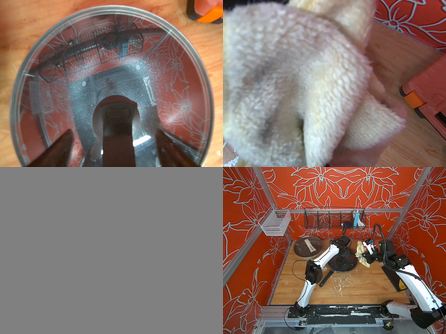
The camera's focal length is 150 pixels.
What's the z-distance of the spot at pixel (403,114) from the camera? About 3.4 in
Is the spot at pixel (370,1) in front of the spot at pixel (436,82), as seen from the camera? Yes
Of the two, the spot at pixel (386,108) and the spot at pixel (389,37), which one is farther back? The spot at pixel (389,37)
